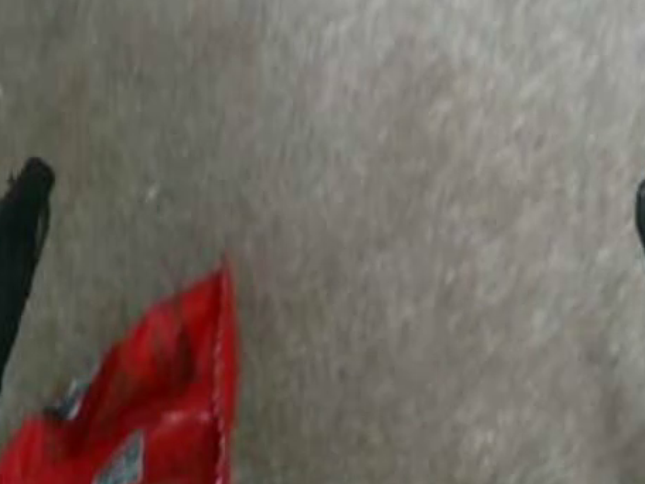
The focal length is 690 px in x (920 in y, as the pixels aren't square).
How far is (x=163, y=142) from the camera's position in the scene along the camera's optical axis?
19.0 centimetres

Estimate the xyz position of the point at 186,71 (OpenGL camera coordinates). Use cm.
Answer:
(-3.9, 3.7, -19.5)

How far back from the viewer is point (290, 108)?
0.19m

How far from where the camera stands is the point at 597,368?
17.3 centimetres

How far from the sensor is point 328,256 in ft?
0.59

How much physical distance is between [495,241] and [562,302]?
2.0 cm

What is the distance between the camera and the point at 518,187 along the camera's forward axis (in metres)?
0.19

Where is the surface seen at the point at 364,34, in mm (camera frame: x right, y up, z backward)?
(12, 45, -198)

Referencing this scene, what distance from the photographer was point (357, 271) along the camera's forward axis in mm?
180

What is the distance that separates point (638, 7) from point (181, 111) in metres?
0.13

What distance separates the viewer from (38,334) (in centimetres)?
17.5

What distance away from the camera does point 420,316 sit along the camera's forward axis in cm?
17.6

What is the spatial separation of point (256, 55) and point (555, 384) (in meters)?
0.10

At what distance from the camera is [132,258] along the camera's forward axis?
18.1 cm

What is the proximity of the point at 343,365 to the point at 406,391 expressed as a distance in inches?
0.64

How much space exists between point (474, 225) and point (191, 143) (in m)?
0.08

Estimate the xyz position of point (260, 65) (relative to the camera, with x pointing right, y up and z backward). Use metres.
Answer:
(-0.018, 0.038, -0.196)

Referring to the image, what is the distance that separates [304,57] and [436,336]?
7.0 centimetres
